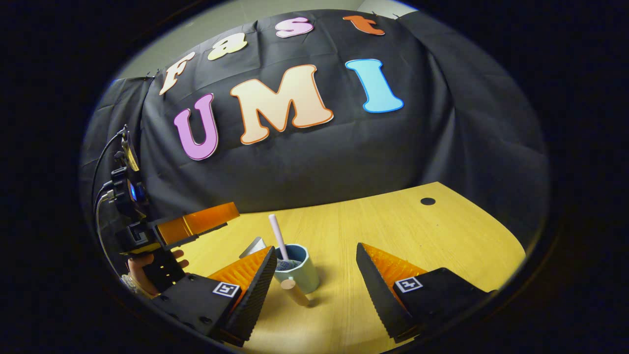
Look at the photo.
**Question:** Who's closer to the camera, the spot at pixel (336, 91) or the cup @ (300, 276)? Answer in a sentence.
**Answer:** Of the spot at pixel (336, 91) and the cup @ (300, 276), the one in front from the camera's view is the cup @ (300, 276).

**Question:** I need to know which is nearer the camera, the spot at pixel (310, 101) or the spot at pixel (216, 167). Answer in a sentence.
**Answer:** From the camera's viewpoint, the closer of the spot at pixel (310, 101) and the spot at pixel (216, 167) is the spot at pixel (310, 101).

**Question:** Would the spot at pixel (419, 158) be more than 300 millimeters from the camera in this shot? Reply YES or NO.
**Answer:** YES.

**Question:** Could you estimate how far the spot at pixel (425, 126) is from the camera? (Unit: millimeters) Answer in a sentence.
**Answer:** From the lens, the spot at pixel (425, 126) is about 517 millimeters away.

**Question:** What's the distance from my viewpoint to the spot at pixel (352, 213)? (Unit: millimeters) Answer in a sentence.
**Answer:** The z-distance from the camera to the spot at pixel (352, 213) is 498 millimeters.

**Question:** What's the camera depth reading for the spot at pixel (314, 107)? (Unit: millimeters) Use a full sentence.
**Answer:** The distance between the camera and the spot at pixel (314, 107) comes out to 520 millimeters.

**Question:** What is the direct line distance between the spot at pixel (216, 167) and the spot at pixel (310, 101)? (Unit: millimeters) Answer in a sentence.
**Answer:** The estimated distance from the spot at pixel (310, 101) to the spot at pixel (216, 167) is 501 millimeters.

